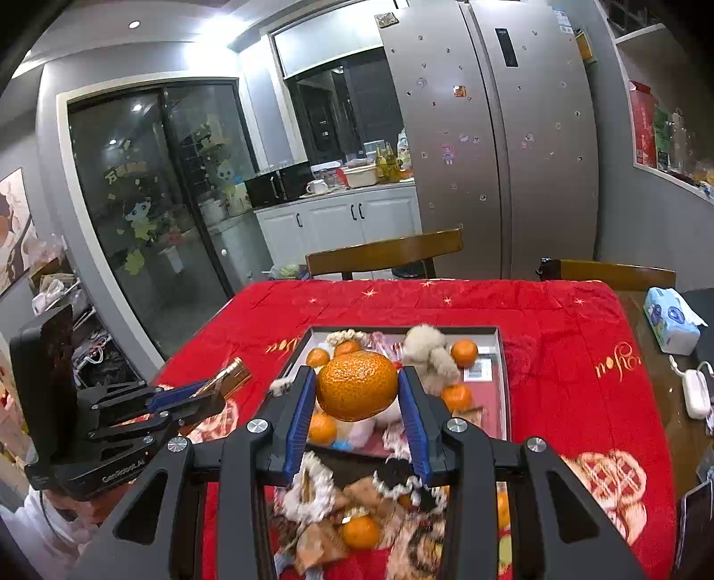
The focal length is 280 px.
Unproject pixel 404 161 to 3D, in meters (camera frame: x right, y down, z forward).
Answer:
(0.315, -0.923, 1.602)

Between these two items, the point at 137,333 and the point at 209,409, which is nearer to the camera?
the point at 209,409

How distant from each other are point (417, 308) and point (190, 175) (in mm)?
1904

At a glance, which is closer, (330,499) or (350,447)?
(330,499)

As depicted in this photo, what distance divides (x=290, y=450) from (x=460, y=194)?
1255 mm

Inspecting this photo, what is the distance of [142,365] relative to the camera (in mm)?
1240

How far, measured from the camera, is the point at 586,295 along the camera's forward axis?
1.309ft

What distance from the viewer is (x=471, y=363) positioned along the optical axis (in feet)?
1.144

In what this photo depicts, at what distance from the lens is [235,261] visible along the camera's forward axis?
2098mm

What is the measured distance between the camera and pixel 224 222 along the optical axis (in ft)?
6.389

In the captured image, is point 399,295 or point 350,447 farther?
point 399,295

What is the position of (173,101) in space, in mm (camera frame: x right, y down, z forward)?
(-1319, -1460, 1237)

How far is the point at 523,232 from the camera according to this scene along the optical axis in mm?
1062

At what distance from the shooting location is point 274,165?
215.0 centimetres

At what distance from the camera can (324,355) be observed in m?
0.415

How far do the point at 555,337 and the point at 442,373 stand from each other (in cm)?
22.9

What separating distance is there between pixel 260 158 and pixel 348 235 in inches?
45.89
